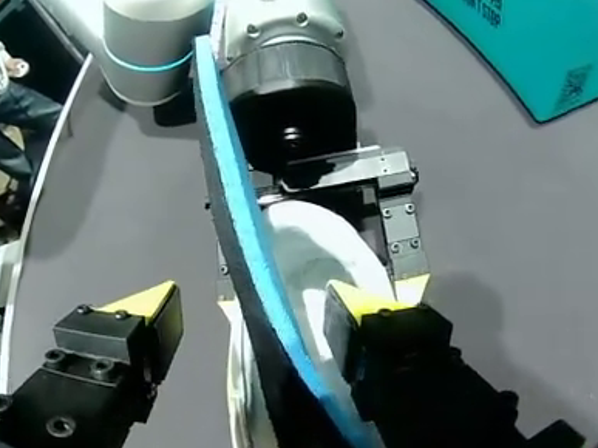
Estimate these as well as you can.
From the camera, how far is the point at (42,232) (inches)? 13.4in
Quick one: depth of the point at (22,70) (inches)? 35.1in
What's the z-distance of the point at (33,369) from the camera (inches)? 9.9in
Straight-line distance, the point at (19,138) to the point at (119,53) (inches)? 68.0in
